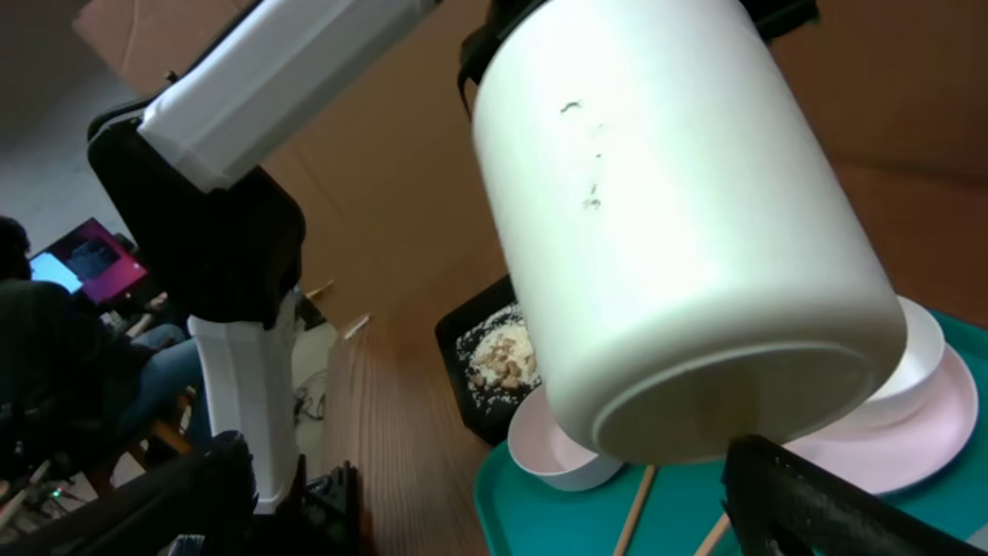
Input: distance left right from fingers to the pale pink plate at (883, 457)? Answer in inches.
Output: right: 10.7 inches
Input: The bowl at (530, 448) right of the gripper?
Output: yep
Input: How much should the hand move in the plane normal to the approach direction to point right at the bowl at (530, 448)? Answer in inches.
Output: right: 1.5 inches, down: 11.1 inches
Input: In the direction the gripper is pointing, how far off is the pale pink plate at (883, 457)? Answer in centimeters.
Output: approx. 19.1 centimeters
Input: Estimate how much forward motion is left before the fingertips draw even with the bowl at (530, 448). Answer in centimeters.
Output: approx. 29.9 centimeters
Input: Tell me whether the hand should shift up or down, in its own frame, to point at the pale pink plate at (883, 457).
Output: down
